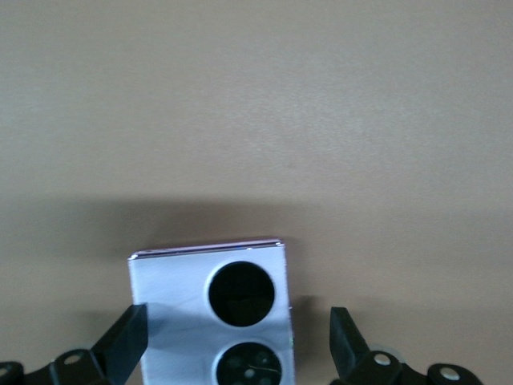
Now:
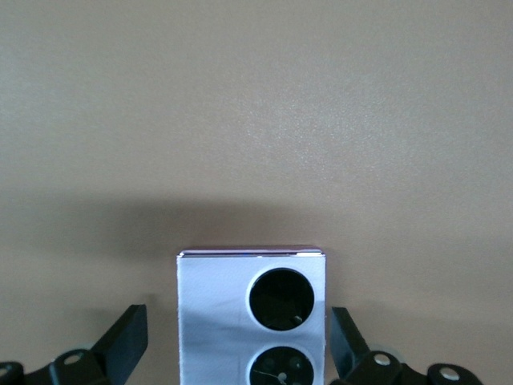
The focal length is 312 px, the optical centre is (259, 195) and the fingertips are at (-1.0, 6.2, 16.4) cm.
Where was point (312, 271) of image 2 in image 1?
[271, 262]
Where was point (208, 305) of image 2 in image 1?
[166, 305]
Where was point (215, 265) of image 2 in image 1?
[169, 264]
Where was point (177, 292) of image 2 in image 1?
[132, 295]
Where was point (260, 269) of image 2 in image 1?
[216, 264]
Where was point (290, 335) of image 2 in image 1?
[254, 330]
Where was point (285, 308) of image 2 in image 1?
[247, 303]
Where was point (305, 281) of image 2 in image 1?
[265, 273]
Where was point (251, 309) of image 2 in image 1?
[212, 307]
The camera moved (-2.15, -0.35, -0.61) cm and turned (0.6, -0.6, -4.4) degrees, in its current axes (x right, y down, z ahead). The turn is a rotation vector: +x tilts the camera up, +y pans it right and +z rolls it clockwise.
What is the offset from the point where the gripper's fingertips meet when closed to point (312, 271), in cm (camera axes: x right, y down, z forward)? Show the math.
In image 1: (271, 262)
Lens distortion: small
Corrected for the turn = (271, 262) rotated by (-0.6, 0.6, 4.4) degrees = (269, 266)
Parallax in x = 269 − 312 = -43 px
Pixels from centre = 269 − 259 = 10 px
Depth = (focal length × move right − pixels from centre × move ahead) / parallax = (312 × (-2.15) − 10 × (-0.61)) / (-43) = (-670.8 − (-6.1)) / (-43) = -664.7 / (-43) = 15.5 cm
Right of the camera = (x − centre x) × depth / focal length = (312 − 259) × 15.5 / 312 = 2.6 cm
Down from the camera = (y − centre y) × depth / focal length = (271 − 195) × 15.5 / 312 = 3.8 cm
Offset = (right, down, depth) − fingertips = (2.6, 3.8, 15.5) − (-1.0, 6.2, 16.4) = (3.6, -2.4, -0.9) cm
Between the fingers? no
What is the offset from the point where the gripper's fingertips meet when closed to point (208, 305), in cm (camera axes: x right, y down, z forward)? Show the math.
In image 1: (166, 305)
Lens distortion: small
Corrected for the turn = (166, 305) rotated by (-0.6, 0.6, 4.4) degrees = (161, 301)
Parallax in x = 161 − 208 = -47 px
Pixels from centre = 161 − 259 = -98 px
Depth = (focal length × move right − pixels from centre × move ahead) / parallax = (312 × (-2.15) − (-98) × (-0.61)) / (-47) = (-670.8 − 59.78) / (-47) = -730.58 / (-47) = 15.5 cm
Right of the camera = (x − centre x) × depth / focal length = (208 − 259) × 15.5 / 312 = -2.5 cm
Down from the camera = (y − centre y) × depth / focal length = (305 − 195) × 15.5 / 312 = 5.5 cm
Offset = (right, down, depth) − fingertips = (-2.5, 5.5, 15.5) − (-1.0, 6.2, 16.4) = (-1.5, -0.7, -0.9) cm
Between the fingers? yes
